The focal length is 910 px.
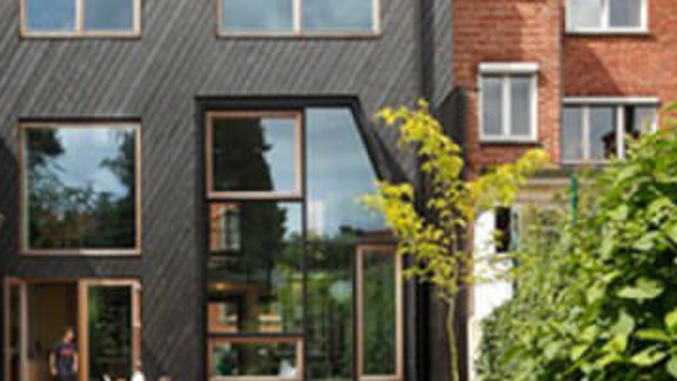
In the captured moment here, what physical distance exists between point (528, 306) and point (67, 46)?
9146mm

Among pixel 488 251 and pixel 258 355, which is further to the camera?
pixel 258 355

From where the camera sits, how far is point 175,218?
1548 cm

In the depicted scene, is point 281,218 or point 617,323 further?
point 281,218

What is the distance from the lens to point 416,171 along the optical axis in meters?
15.9

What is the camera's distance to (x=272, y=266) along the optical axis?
51.0 ft

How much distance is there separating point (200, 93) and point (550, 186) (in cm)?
607

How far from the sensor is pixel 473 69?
17.1m

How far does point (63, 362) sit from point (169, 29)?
597 centimetres

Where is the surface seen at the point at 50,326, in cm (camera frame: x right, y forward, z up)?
(-537, 1659, -256)

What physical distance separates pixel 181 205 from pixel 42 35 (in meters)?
3.85

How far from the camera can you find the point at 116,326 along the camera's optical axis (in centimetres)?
1541

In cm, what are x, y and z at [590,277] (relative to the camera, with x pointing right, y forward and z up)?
(90, 352, -31)

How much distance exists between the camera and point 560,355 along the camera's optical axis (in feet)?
11.4

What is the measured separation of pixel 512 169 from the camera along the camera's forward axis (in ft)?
26.6

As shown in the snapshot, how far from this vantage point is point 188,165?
15.5 meters

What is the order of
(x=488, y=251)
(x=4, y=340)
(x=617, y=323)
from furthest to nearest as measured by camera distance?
(x=4, y=340), (x=488, y=251), (x=617, y=323)

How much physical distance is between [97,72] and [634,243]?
529 inches

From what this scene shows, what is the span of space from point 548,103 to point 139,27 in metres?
7.51

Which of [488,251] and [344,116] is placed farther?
[344,116]

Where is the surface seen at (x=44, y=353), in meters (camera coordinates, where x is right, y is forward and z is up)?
(-5.39, 16.32, -3.01)

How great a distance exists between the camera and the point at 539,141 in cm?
1711

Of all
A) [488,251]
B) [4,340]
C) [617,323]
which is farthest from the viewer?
[4,340]
